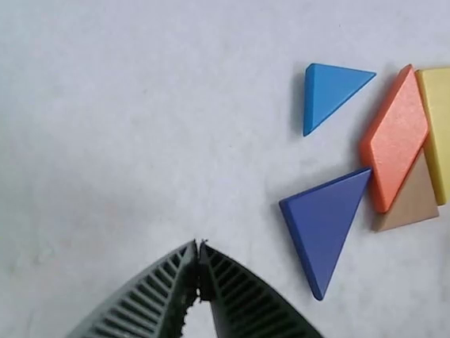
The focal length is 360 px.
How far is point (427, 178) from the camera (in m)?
0.171
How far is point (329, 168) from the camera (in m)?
0.171
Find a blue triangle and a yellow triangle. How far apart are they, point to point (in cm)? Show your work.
Blue triangle: at (319, 213), depth ≈ 15.9 cm
Yellow triangle: at (446, 87), depth ≈ 17.5 cm
Difference across the image ≈ 9.0 cm
Depth difference = 17.5 - 15.9 = 1.6 cm
Distance = √(difference across the image² + depth difference²) = √(9.0² + 1.6²) = 9.1 cm
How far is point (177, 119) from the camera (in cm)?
16.1
